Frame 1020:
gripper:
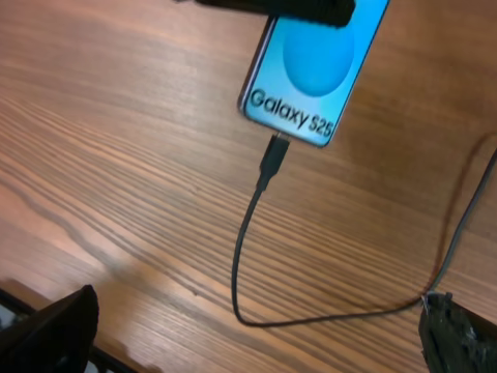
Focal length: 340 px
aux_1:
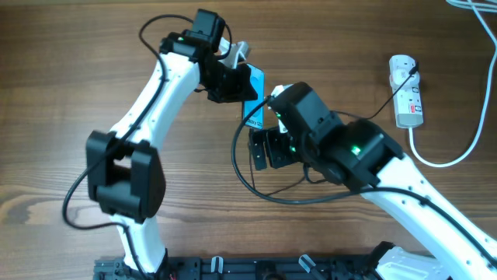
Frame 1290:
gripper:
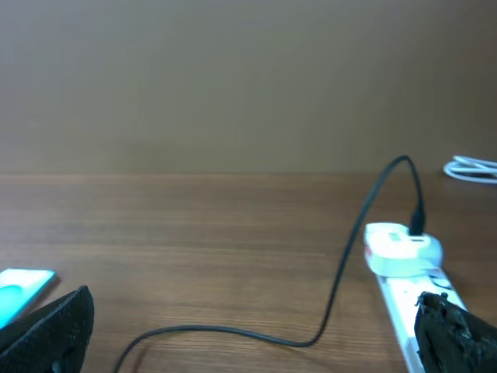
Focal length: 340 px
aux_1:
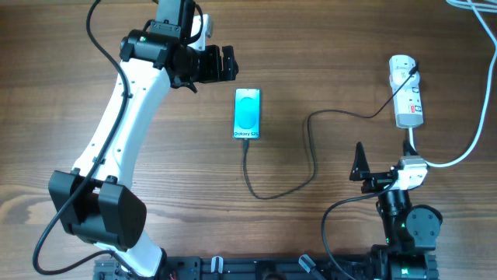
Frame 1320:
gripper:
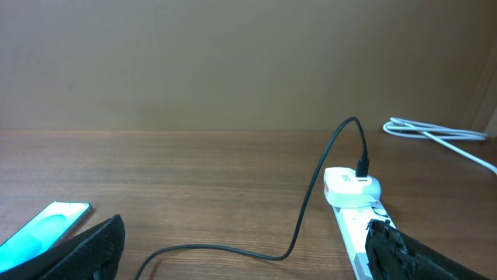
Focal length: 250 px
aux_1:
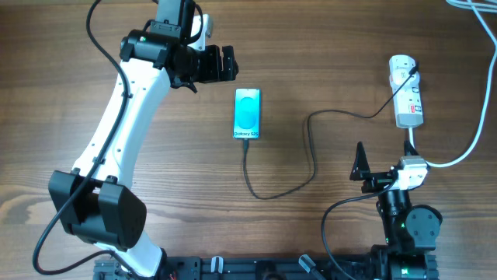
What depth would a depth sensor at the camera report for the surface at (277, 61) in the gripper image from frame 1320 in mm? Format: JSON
{"estimate_mm": 575}
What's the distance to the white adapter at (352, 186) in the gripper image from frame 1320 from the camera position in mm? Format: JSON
{"estimate_mm": 332}
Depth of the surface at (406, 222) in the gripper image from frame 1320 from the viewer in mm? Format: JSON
{"estimate_mm": 347}
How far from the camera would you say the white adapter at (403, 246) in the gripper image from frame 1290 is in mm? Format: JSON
{"estimate_mm": 329}
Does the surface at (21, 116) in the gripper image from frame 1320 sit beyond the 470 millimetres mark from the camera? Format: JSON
{"estimate": true}
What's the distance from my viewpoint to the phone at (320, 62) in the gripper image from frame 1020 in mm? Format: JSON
{"estimate_mm": 179}
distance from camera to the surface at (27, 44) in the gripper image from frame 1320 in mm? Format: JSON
{"estimate_mm": 579}
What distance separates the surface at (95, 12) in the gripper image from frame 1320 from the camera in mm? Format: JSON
{"estimate_mm": 543}
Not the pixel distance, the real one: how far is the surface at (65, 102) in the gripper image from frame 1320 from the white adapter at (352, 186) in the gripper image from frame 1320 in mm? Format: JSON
{"estimate_mm": 693}
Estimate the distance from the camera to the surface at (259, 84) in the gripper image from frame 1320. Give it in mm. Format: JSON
{"estimate_mm": 601}
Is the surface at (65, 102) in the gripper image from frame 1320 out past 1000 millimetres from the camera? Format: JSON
{"estimate": false}
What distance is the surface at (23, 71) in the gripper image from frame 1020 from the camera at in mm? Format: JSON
{"estimate_mm": 442}
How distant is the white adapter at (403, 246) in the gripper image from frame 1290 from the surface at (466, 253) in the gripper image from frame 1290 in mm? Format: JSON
{"estimate_mm": 140}
